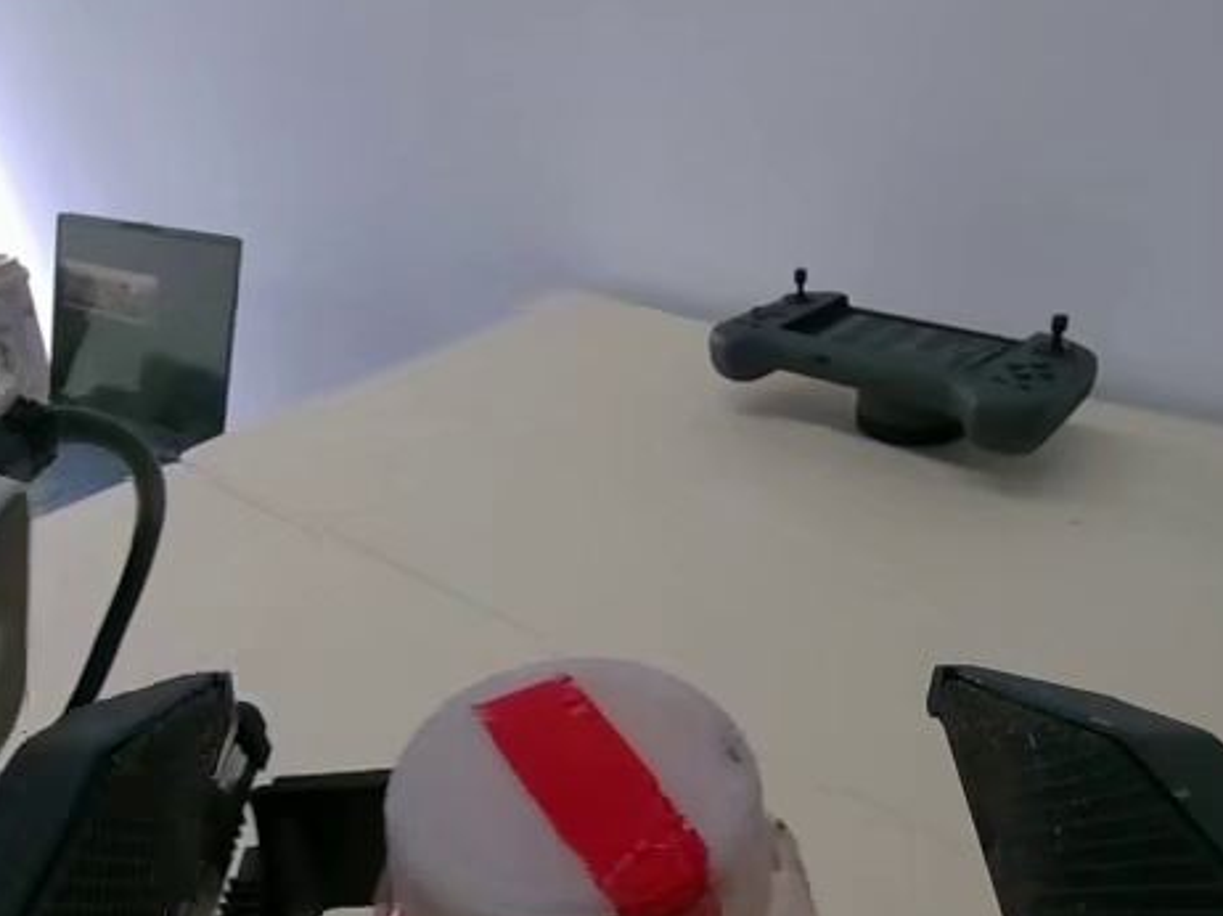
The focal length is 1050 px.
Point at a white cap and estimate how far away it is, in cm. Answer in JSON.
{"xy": [573, 843], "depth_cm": 8.7}
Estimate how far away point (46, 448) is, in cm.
14.7
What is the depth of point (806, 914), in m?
0.103
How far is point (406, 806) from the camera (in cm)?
9.6
